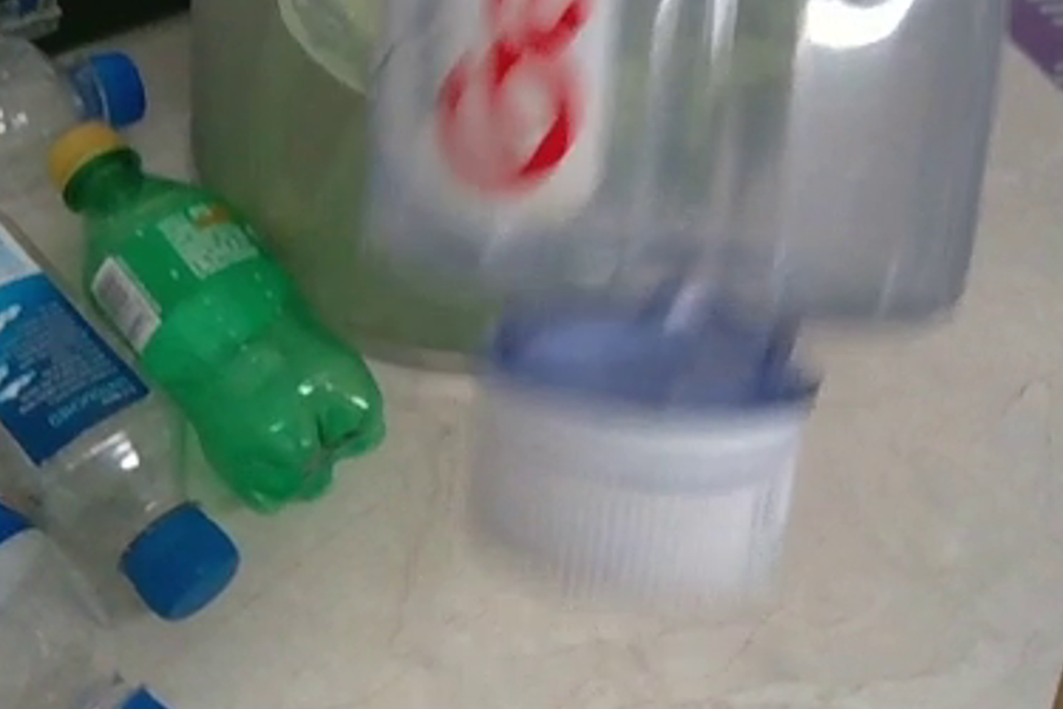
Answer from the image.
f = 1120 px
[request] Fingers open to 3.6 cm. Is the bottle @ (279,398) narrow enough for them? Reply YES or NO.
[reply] NO
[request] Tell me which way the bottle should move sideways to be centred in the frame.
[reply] right
